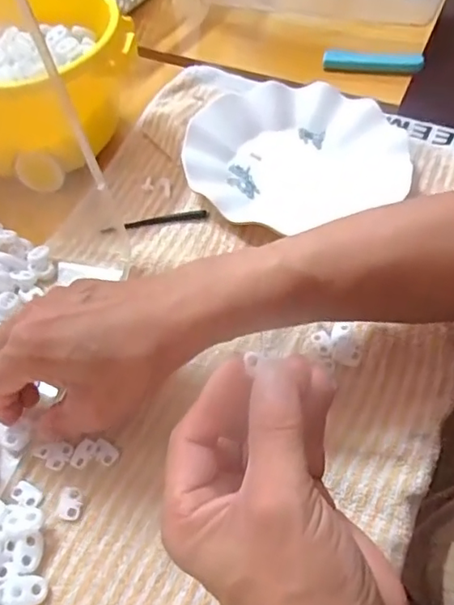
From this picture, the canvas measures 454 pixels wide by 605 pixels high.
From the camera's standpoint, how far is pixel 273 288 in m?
0.293

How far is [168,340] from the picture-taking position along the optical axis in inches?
11.24

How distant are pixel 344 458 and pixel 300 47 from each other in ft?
1.653

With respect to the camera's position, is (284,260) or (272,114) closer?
(284,260)

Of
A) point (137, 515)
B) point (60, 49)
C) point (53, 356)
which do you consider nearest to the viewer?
point (53, 356)

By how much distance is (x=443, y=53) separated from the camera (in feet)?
5.167

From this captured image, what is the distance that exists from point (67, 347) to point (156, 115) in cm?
32.2

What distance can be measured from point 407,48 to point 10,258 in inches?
19.59

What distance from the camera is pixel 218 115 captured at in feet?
1.659

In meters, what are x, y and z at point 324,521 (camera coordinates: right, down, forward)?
(0.035, 0.080, 0.197)

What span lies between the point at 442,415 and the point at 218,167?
0.267m

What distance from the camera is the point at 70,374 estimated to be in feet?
0.923

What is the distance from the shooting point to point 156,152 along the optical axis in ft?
1.627

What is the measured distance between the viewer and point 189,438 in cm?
23.2

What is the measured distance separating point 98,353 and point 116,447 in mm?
82

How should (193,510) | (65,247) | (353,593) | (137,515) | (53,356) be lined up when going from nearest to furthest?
(353,593) < (193,510) < (53,356) < (137,515) < (65,247)

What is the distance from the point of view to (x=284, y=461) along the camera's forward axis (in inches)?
8.15

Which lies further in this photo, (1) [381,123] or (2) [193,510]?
(1) [381,123]

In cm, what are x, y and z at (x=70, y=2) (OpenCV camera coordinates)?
(-13.7, -25.9, 47.9)

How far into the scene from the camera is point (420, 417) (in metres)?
0.347

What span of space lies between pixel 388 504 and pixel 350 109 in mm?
350

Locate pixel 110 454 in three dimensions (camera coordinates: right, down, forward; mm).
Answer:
(-72, 93, 328)
